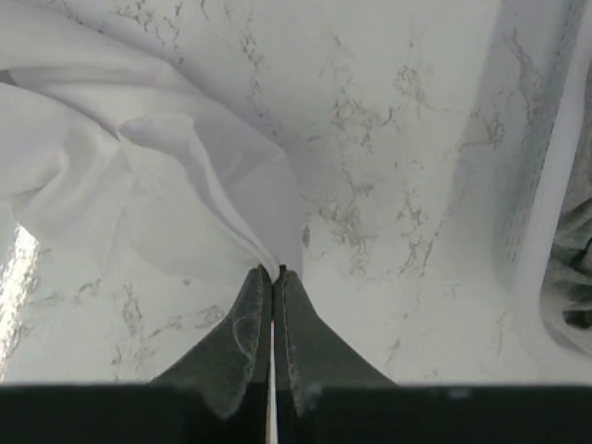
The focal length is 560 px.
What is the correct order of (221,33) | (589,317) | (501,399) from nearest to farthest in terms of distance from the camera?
(501,399) → (589,317) → (221,33)

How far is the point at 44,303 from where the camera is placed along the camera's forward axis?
0.344 metres

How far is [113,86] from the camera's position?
32.1cm

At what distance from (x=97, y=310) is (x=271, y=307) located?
0.858 feet

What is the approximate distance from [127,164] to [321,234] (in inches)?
5.05

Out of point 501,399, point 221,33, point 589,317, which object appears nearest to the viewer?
point 501,399

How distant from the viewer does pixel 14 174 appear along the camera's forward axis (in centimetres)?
31.9

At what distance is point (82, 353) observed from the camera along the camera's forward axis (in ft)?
1.134

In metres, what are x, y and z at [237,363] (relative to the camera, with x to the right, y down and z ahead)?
(-0.009, 0.022, 0.086)

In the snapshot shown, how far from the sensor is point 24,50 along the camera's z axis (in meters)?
0.312

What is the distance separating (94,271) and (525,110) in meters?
0.301

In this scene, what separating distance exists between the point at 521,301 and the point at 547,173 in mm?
62

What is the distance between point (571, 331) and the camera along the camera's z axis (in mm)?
316

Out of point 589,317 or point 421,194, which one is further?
point 421,194

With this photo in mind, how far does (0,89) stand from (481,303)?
0.325 meters

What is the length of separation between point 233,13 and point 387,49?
0.104 m

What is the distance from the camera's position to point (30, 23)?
1.023 feet

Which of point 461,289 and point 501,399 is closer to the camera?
point 501,399

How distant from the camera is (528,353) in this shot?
0.879ft

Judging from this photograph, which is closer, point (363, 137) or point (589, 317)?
point (589, 317)

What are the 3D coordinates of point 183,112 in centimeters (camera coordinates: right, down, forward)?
(-6.5, -6.4, 32.1)

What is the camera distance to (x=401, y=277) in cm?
36.6

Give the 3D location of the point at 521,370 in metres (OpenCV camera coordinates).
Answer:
(0.149, 0.098, 0.373)
